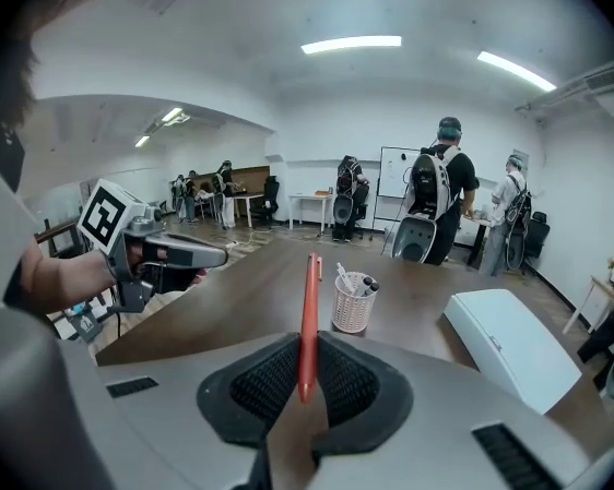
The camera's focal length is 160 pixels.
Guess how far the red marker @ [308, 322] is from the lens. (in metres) 0.12 meters.
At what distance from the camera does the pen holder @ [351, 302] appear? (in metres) 0.29 meters.
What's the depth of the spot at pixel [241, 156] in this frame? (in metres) 3.88 meters.
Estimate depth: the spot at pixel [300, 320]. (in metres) 0.35 meters.
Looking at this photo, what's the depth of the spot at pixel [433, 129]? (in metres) 2.16 meters.
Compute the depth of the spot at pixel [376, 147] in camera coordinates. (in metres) 2.72 meters.
